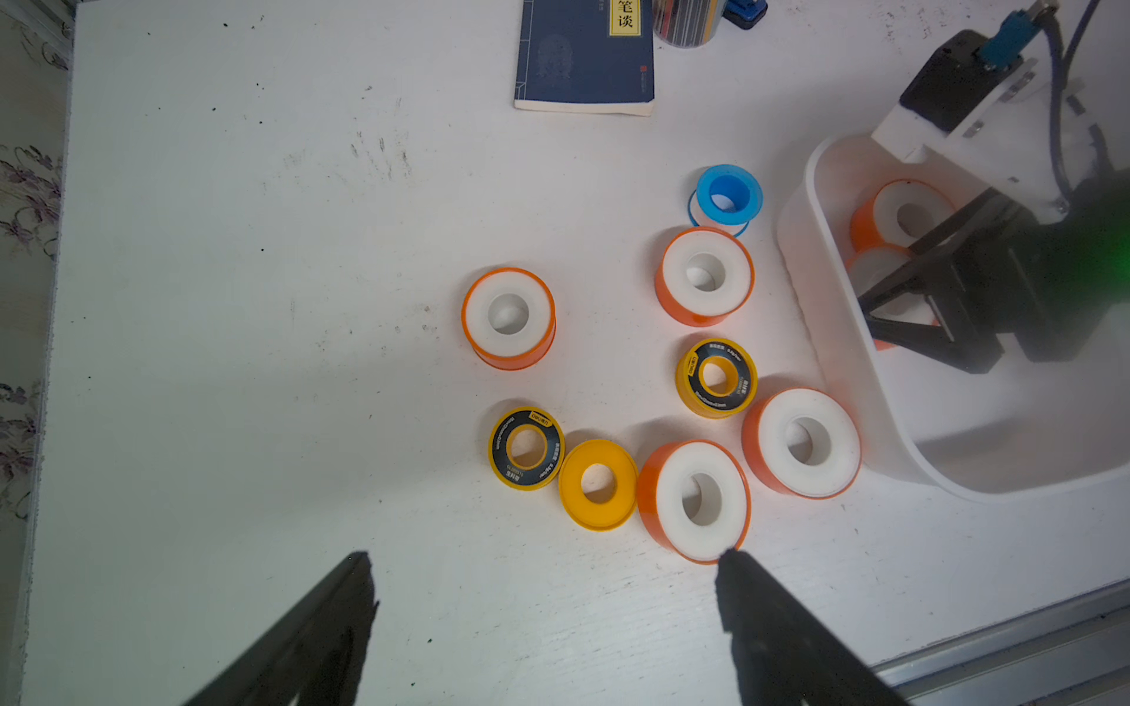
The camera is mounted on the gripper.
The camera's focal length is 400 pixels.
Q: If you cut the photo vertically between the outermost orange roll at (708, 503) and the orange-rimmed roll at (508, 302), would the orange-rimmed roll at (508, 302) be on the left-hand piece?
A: Yes
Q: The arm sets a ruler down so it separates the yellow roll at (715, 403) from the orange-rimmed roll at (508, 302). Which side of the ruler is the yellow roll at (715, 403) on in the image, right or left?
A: Right
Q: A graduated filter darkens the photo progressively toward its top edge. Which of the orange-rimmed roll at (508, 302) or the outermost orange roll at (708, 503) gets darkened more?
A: The orange-rimmed roll
